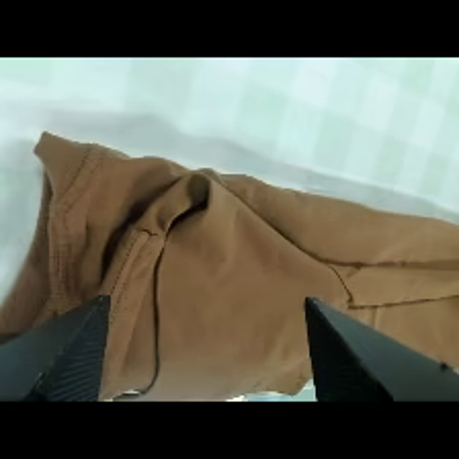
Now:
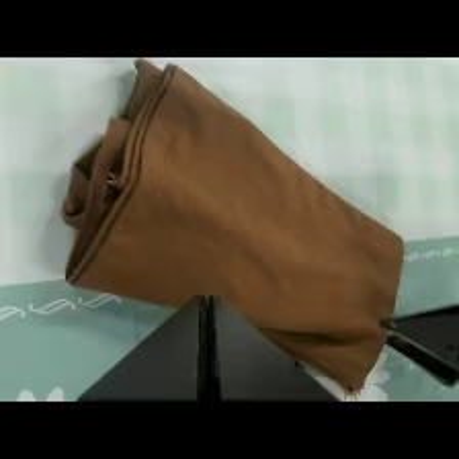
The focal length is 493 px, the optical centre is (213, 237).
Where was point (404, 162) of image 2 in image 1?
out of view
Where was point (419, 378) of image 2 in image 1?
out of view
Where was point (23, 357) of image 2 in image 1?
out of view
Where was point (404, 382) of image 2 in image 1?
out of view
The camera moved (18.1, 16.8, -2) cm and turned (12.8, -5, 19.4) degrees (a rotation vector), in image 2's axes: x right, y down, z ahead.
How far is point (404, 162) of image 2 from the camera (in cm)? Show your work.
In image 1: out of view, so can't triangulate
Depth ≈ 57.5 cm
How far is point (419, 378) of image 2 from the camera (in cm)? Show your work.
In image 1: out of view, so can't triangulate
Depth ≈ 54.8 cm
